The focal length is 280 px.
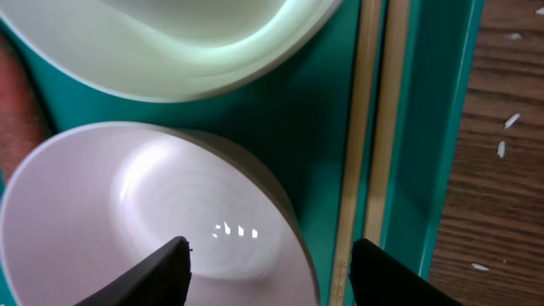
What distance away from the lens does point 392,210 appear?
0.401 feet

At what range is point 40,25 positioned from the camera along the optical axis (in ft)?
0.265

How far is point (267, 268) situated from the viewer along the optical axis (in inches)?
5.32

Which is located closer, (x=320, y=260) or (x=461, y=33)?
(x=461, y=33)

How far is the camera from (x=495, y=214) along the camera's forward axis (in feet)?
0.386

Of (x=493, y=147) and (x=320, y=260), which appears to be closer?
(x=493, y=147)

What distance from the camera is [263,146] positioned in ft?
0.413

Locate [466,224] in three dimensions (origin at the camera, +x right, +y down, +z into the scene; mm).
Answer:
(87, 32, 121)

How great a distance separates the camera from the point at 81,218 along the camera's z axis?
12.0 centimetres

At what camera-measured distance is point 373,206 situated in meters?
0.122

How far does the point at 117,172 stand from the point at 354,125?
108 millimetres

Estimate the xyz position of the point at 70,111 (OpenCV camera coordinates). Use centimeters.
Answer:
(-10.0, -2.0, 13.7)

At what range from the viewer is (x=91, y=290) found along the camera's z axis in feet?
0.414

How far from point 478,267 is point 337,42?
119 millimetres

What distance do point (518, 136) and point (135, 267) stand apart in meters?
0.144

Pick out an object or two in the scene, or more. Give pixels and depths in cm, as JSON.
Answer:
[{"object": "bowl", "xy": [145, 204], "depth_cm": 13.6}]

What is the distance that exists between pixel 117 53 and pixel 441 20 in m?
0.117
